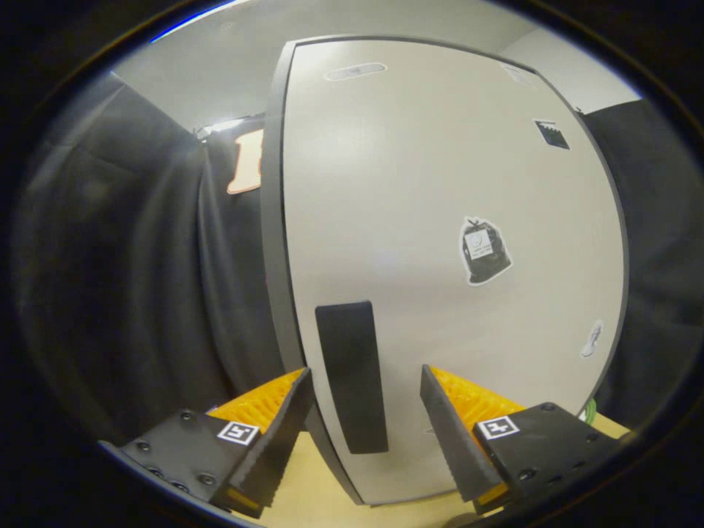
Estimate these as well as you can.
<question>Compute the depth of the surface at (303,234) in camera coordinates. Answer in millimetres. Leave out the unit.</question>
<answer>154</answer>
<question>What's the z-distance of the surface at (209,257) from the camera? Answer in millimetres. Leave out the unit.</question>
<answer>718</answer>
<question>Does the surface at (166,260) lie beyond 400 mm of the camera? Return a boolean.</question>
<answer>true</answer>
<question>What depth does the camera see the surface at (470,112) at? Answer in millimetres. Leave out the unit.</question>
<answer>148</answer>
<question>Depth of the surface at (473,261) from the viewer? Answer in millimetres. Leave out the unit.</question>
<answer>151</answer>
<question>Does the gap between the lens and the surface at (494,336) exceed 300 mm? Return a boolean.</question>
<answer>false</answer>
